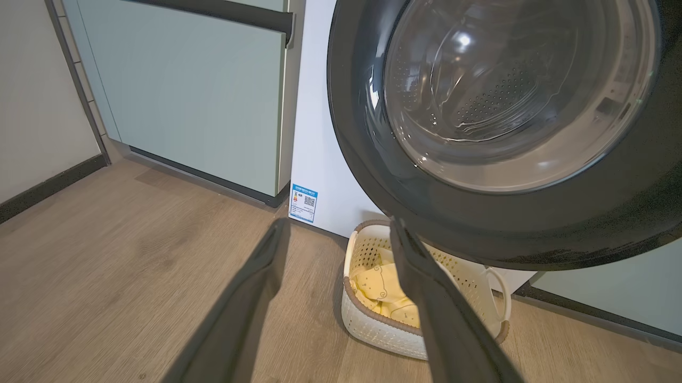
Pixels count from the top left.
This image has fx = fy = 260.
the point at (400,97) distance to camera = 47.0 cm
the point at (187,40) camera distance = 51.2 cm
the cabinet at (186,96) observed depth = 59.6 cm
